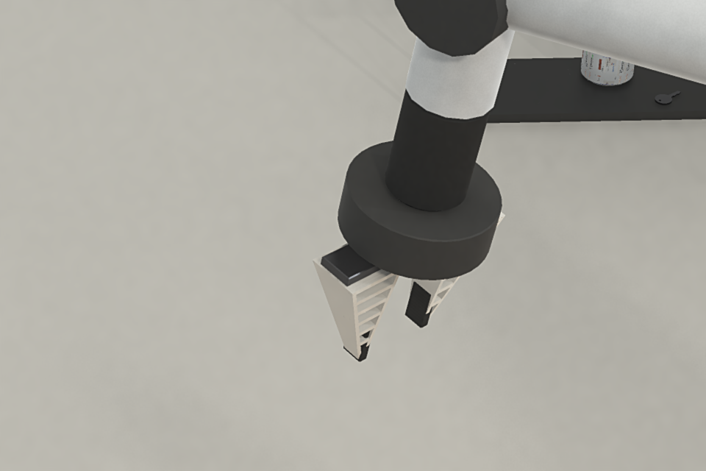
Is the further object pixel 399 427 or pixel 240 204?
pixel 240 204

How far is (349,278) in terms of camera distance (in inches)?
33.16

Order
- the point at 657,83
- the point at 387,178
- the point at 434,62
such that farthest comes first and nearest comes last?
the point at 657,83
the point at 387,178
the point at 434,62

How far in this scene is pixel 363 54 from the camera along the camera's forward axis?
2.837 metres

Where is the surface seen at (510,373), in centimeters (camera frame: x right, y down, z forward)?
(20.7, 18.2, 219.7)

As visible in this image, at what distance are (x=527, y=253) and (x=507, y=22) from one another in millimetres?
1657

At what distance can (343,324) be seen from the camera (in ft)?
2.920

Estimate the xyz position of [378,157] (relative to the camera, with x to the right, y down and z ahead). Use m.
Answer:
(0.013, -0.041, 0.877)

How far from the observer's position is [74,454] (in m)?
2.081

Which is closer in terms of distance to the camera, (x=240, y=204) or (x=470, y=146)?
(x=470, y=146)

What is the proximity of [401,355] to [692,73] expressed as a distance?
1542mm

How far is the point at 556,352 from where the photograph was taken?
2.229 meters

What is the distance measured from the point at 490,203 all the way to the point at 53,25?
2.169 m

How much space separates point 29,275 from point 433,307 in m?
1.511

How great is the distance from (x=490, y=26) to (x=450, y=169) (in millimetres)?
101

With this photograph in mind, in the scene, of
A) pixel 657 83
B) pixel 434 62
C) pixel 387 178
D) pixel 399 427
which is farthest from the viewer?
pixel 657 83

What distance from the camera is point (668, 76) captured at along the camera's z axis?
274.7 centimetres

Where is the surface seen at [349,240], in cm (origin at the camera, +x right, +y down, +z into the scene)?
(-0.2, 0.2, 85.9)

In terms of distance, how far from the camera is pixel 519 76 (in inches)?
108.21

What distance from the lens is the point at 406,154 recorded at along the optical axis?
831 millimetres

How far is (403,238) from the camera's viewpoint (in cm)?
83.4

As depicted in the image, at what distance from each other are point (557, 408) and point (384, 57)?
0.891m

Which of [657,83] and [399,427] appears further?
[657,83]
